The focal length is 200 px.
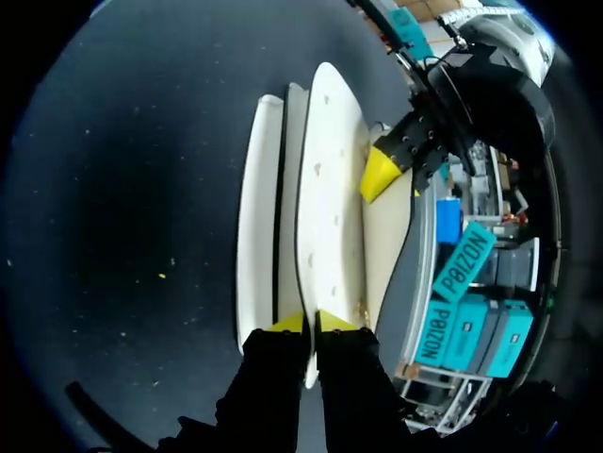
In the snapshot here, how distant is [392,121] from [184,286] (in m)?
0.418

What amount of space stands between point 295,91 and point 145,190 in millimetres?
142

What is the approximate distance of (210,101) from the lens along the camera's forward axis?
0.097 meters

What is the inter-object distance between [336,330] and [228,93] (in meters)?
0.159

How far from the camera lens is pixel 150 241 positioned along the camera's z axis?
0.268ft

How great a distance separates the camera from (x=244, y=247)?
124 millimetres

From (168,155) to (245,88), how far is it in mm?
77

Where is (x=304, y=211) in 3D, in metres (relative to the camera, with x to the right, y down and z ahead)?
(-0.003, -0.011, 0.095)

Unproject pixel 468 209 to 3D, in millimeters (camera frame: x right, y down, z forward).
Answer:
(1951, -308, 1913)

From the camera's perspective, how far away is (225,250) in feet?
0.383

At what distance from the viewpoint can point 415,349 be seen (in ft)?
2.513

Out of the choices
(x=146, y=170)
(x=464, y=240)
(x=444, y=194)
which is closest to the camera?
(x=146, y=170)

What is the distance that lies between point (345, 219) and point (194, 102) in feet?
0.425

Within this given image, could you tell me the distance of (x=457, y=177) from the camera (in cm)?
201.5

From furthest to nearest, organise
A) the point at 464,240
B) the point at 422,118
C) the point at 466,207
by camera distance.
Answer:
the point at 466,207 → the point at 464,240 → the point at 422,118

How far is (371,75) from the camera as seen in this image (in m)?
0.274

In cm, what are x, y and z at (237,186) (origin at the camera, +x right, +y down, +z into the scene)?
(-4.8, -3.1, 12.1)

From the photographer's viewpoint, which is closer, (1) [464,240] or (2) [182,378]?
(2) [182,378]

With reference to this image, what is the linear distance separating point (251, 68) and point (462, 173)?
2.806 meters

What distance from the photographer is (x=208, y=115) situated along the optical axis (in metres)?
0.099

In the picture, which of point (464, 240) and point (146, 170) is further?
point (464, 240)

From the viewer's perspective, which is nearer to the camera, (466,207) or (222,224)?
(222,224)

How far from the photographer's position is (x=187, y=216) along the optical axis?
0.320 feet
